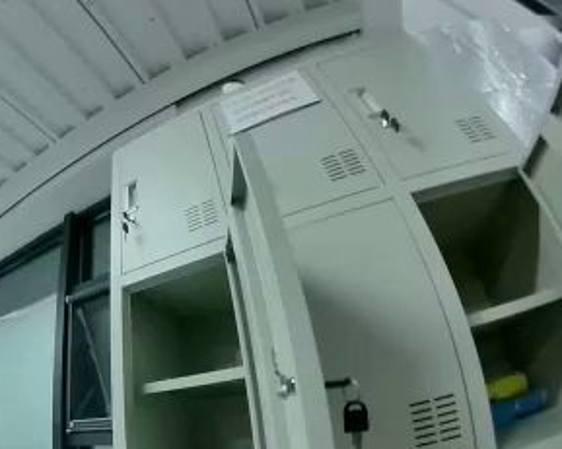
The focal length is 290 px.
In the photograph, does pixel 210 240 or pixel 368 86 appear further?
pixel 368 86

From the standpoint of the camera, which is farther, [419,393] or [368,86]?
[368,86]

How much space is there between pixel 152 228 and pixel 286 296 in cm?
47.4

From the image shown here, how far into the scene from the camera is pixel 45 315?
1429 mm

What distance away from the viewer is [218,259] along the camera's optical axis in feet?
1.863

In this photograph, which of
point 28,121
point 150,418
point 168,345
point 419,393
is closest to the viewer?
point 419,393

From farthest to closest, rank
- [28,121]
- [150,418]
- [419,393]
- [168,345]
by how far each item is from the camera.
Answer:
[28,121]
[168,345]
[150,418]
[419,393]

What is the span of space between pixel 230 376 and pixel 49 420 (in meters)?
1.516

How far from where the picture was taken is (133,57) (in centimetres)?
152.2

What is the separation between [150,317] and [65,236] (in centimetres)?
151.2

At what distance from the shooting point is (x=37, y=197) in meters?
1.575

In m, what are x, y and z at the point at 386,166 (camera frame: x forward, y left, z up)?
(0.593, -0.196, 0.110)

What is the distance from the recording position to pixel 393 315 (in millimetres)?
447

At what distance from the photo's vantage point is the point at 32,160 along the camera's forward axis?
5.402 ft

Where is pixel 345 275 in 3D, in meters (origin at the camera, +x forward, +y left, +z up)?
(0.492, -0.104, -0.077)

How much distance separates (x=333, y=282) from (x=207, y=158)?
0.409 meters

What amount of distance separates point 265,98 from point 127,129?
121.9 cm

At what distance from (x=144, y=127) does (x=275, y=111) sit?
1.189m

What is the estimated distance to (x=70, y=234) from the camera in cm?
166.4

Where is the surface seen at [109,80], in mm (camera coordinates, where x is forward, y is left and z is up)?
(1557, 921, 927)

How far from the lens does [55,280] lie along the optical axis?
1637 mm

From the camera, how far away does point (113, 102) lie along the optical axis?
166.8cm

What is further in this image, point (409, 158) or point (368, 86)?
point (368, 86)
